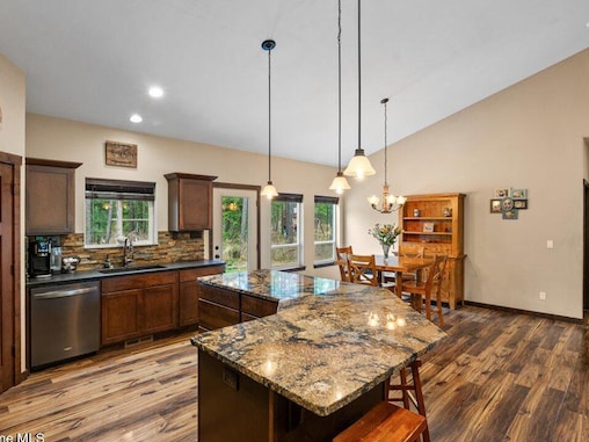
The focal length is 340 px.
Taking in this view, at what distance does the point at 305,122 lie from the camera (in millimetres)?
5092

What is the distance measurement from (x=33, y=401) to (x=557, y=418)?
4244 millimetres

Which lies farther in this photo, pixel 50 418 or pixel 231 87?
pixel 231 87

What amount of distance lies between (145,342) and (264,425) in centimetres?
322

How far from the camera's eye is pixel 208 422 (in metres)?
1.86

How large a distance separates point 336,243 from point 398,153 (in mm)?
2326

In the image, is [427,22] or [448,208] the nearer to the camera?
[427,22]

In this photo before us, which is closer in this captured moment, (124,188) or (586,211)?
(124,188)

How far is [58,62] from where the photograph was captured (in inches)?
121

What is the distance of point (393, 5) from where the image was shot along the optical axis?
3.08 metres

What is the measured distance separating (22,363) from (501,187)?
6.60 meters

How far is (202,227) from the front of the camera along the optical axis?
16.0 feet

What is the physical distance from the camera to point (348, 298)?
261cm

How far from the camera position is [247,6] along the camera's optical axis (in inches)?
109

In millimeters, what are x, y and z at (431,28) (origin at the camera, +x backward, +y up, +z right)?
(-3508, 2033, 1448)

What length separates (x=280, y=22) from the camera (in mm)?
3009

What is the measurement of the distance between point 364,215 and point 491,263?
2.56 meters

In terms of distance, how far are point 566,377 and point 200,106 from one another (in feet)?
16.0

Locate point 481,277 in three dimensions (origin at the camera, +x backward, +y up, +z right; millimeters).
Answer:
(-5715, -953, 3158)

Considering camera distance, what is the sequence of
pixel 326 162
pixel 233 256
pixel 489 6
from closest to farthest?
pixel 489 6
pixel 233 256
pixel 326 162

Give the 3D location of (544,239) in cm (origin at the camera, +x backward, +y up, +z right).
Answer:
(-508, -27, 376)

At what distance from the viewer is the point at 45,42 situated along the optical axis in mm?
2825

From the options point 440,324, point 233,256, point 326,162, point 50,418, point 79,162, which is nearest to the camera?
point 50,418
